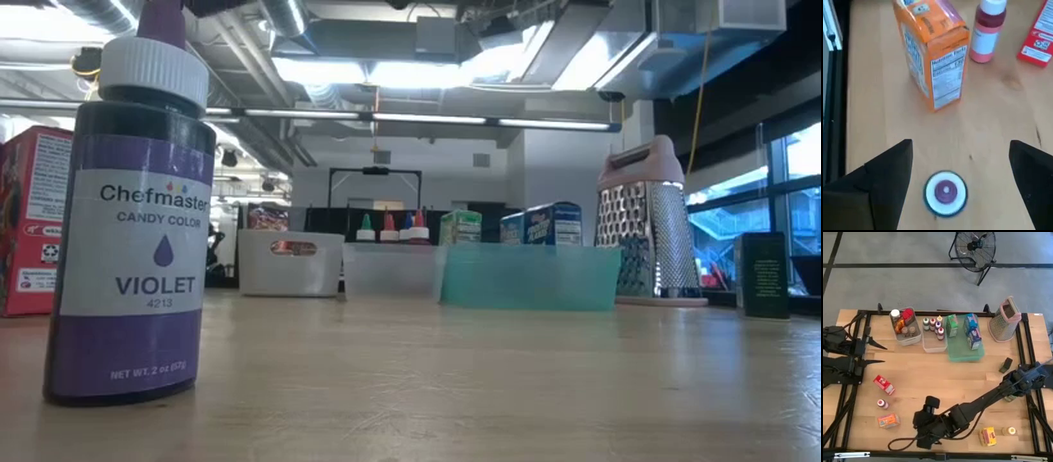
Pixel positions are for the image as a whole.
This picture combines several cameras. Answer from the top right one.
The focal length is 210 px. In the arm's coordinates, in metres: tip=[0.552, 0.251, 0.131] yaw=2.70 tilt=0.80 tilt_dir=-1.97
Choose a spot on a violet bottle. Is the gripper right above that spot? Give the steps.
Violet bottle: pixel (945, 192)
Going straight down, the gripper lands at: (959, 182)
Error right in the image ~ -0.012 m
Error up in the image ~ -0.019 m
Image right, in the arm's axes = (cos(yaw), sin(yaw)) = (cos(2.70), sin(2.70)) = (-0.904, 0.427)
Image up, in the arm's axes = (-sin(yaw), cos(yaw)) = (-0.427, -0.904)
Move = error right * image right + error up * image up = -0.012 * (-0.904, 0.427) + (-0.019) * (-0.427, -0.904) = (0.019, 0.012) m
Target = tip + move = (0.552, 0.251) + (0.019, 0.012) = (0.571, 0.263) m
Distance to move = sqrt(0.019**2 + 0.012**2) = 0.022 m
Lined up (within 0.02 m)? 0.022 >= 0.02, so no
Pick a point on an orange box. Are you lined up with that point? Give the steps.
Orange box: pixel (931, 47)
Going straight down, the gripper lands at: (959, 182)
Error right in the image ~ -0.021 m
Error up in the image ~ 0.085 m
Image right, in the arm's axes = (cos(yaw), sin(yaw)) = (cos(2.70), sin(2.70)) = (-0.904, 0.427)
Image up, in the arm's axes = (-sin(yaw), cos(yaw)) = (-0.427, -0.904)
Move = error right * image right + error up * image up = -0.021 * (-0.904, 0.427) + 0.085 * (-0.427, -0.904) = (-0.017, -0.086) m
Target = tip + move = (0.552, 0.251) + (-0.017, -0.086) = (0.535, 0.165) m
Distance to move = sqrt((-0.017)**2 + (-0.086)**2) = 0.088 m
Lined up (within 0.02 m)? 0.088 >= 0.02, so no
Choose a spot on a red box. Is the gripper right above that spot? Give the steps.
Red box: pixel (1052, 31)
Going straight down, the gripper lands at: (959, 182)
Error right in the image ~ 0.110 m
Error up in the image ~ 0.157 m
Image right, in the arm's axes = (cos(yaw), sin(yaw)) = (cos(2.70), sin(2.70)) = (-0.904, 0.427)
Image up, in the arm's axes = (-sin(yaw), cos(yaw)) = (-0.427, -0.904)
Move = error right * image right + error up * image up = 0.110 * (-0.904, 0.427) + 0.157 * (-0.427, -0.904) = (-0.166, -0.095) m
Target = tip + move = (0.552, 0.251) + (-0.166, -0.095) = (0.386, 0.156) m
Distance to move = sqrt((-0.166)**2 + (-0.095)**2) = 0.191 m
Lined up (within 0.02 m)? 0.191 >= 0.02, so no
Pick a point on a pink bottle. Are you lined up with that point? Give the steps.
Pink bottle: pixel (986, 31)
Going straight down, the gripper lands at: (959, 182)
Error right in the image ~ 0.035 m
Error up in the image ~ 0.162 m
Image right, in the arm's axes = (cos(yaw), sin(yaw)) = (cos(2.70), sin(2.70)) = (-0.904, 0.427)
Image up, in the arm's axes = (-sin(yaw), cos(yaw)) = (-0.427, -0.904)
Move = error right * image right + error up * image up = 0.035 * (-0.904, 0.427) + 0.162 * (-0.427, -0.904) = (-0.101, -0.132) m
Target = tip + move = (0.552, 0.251) + (-0.101, -0.132) = (0.451, 0.119) m
Distance to move = sqrt((-0.101)**2 + (-0.132)**2) = 0.166 m
Lined up (within 0.02 m)? 0.166 >= 0.02, so no
